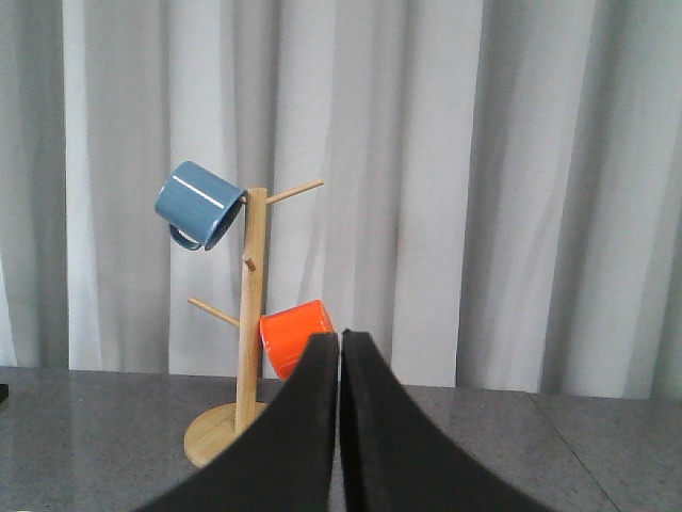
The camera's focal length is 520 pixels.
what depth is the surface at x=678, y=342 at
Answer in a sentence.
Along the camera's viewing axis, the surface at x=678, y=342 is 0.757 metres out.

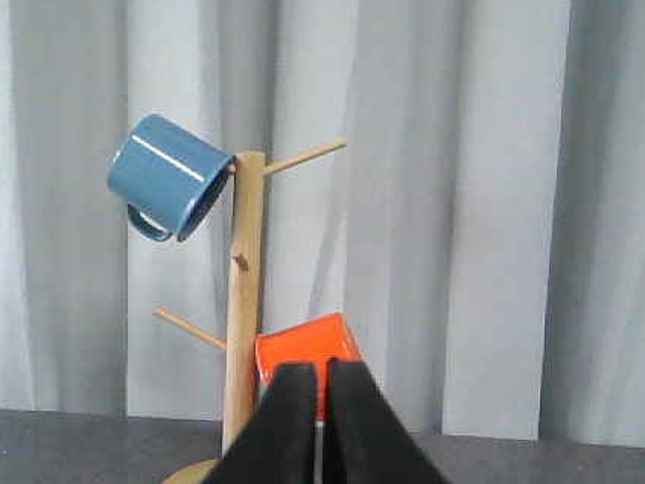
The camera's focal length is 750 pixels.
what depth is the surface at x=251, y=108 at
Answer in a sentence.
Along the camera's viewing axis, the surface at x=251, y=108 is 0.695 metres out.

